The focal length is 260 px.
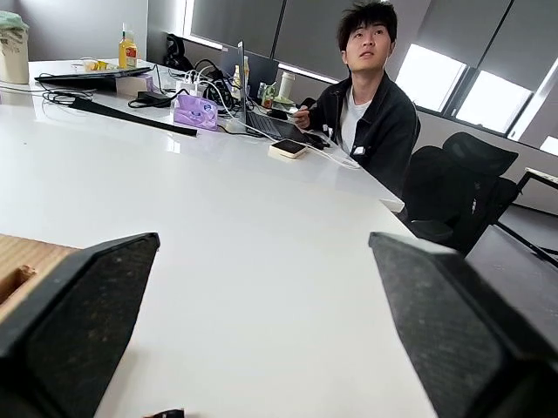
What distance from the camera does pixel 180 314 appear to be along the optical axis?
8.49 inches

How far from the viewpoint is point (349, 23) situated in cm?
89.8

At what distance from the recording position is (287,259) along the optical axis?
0.314 metres

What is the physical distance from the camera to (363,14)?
87.1 centimetres

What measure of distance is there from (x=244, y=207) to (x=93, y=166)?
221 mm

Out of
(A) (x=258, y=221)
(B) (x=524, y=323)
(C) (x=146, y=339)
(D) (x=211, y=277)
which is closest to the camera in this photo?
(B) (x=524, y=323)

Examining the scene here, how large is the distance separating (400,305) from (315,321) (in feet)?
0.581

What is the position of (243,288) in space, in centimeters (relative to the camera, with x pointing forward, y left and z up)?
(25.8, 3.0, -6.3)

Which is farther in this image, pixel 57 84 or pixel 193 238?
pixel 57 84

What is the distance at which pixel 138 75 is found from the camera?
0.793 m

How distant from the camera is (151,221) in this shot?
0.309 metres

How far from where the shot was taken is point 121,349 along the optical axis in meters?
0.076

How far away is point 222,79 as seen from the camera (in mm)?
855

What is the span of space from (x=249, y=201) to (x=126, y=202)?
0.553ft

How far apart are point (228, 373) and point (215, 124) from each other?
0.646 metres

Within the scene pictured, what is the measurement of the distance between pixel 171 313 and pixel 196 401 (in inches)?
2.83

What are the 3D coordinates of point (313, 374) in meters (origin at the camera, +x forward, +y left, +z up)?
(0.201, -0.030, -0.114)

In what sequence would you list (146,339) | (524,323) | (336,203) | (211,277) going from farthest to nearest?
(336,203) → (211,277) → (146,339) → (524,323)

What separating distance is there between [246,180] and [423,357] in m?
0.440

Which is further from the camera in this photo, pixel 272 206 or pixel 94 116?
pixel 94 116

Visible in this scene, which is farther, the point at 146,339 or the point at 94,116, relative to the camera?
the point at 94,116

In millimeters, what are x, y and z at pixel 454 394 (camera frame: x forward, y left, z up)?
(58, -40, -37)

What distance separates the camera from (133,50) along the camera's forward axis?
97.9cm
